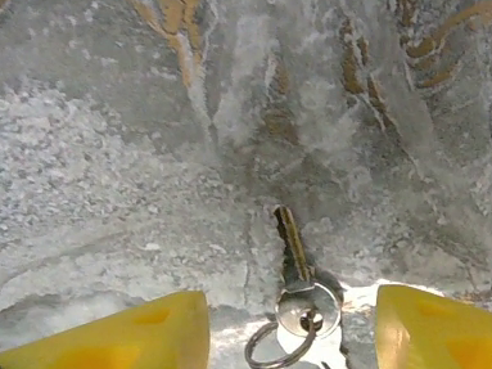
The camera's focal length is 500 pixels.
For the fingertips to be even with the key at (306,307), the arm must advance 1.0 cm.
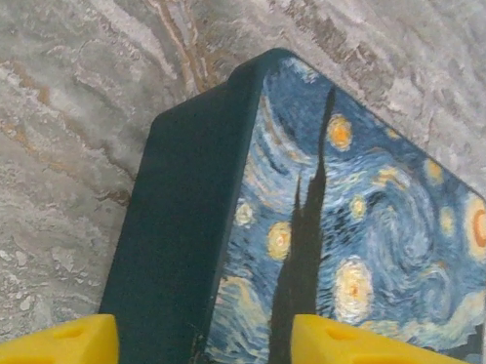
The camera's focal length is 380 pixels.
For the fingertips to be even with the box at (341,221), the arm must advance 4.6 cm.
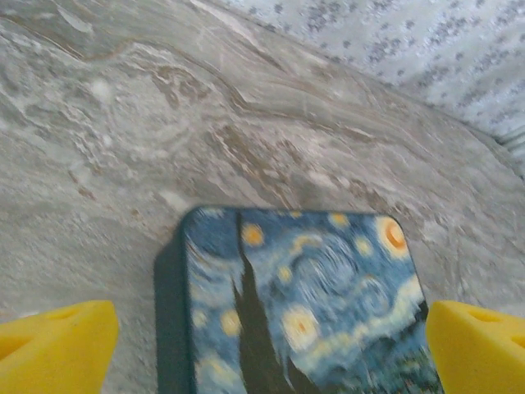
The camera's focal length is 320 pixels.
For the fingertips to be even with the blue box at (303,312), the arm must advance 6.3 cm.
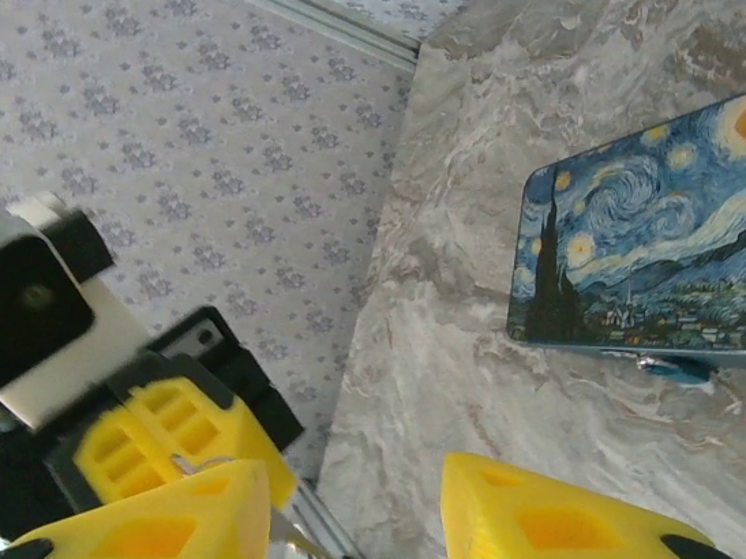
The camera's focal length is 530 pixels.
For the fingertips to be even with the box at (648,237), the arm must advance 20.0 cm.
